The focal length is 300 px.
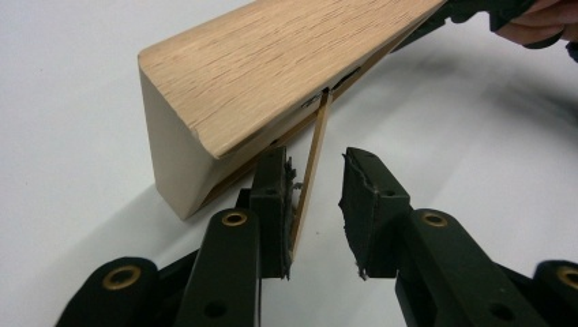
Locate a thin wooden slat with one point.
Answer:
[310,164]

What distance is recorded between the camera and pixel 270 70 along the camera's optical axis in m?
0.074

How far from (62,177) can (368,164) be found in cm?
17.8

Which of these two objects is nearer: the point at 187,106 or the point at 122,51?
the point at 187,106

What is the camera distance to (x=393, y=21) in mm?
95

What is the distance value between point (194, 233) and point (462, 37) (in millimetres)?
313

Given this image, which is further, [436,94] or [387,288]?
[436,94]

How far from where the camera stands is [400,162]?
0.663 ft

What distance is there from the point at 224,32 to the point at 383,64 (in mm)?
216

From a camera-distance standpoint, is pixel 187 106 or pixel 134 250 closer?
pixel 187 106

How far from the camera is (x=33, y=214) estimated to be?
158 millimetres

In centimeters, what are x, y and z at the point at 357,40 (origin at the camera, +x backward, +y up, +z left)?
(-8.7, 3.7, -2.0)

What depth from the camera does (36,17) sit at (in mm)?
249

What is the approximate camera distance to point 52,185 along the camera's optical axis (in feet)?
0.552

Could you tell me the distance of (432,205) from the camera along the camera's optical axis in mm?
186

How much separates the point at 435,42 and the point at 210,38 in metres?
0.282

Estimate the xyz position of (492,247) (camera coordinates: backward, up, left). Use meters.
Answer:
(-0.174, -0.050, -0.121)

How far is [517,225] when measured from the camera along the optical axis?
0.604ft
